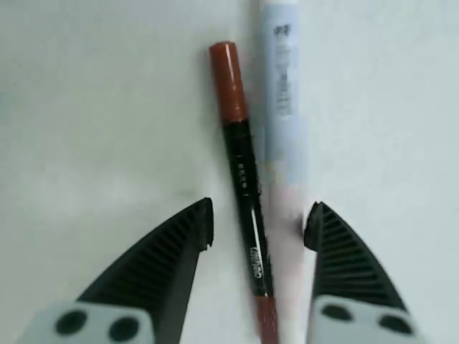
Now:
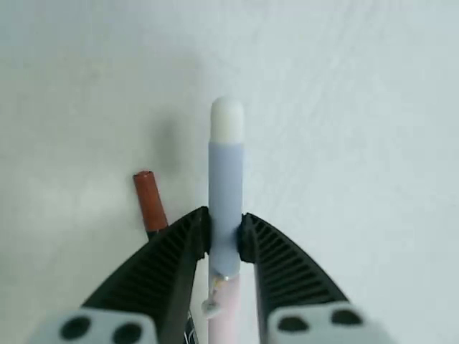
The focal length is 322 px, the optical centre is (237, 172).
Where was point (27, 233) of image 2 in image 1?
[89, 137]
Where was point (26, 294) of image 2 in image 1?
[87, 207]
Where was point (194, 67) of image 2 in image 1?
out of view
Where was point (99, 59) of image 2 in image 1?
out of view
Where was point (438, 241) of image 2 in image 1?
out of view
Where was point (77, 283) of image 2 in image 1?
[144, 198]
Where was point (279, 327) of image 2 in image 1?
on the gripper
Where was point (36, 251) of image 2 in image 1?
[100, 158]
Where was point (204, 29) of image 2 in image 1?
out of view
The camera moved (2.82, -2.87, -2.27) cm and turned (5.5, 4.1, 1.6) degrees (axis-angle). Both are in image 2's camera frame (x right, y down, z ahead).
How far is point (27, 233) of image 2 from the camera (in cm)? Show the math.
Match in image 1: (89, 137)
Lens distortion: small
Corrected for the turn = (89, 137) rotated by (-5.5, -4.1, -1.6) degrees = (60, 172)
Shift in y = 172 - 233 = -61 px
Pixels from centre = 172 - 172 = 0 px
Depth = (focal length · move down - pixels from centre · move ahead) / shift = (322 · (-2.87) - 0 · (-2.27)) / (-61) = (-924.14 - 0) / (-61) = -924.14 / (-61) = 15.1 cm
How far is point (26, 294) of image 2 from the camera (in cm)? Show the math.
Match in image 1: (87, 207)
Lens distortion: small
Corrected for the turn = (87, 207) rotated by (-5.5, -4.1, -1.6) degrees = (57, 245)
Shift in y = 245 - 294 = -49 px
Pixels from centre = 245 - 172 = 73 px
Depth = (focal length · move down - pixels from centre · move ahead) / shift = (322 · (-2.87) - 73 · (-2.27)) / (-49) = (-924.14 - (-165.71)) / (-49) = -758.43 / (-49) = 15.5 cm
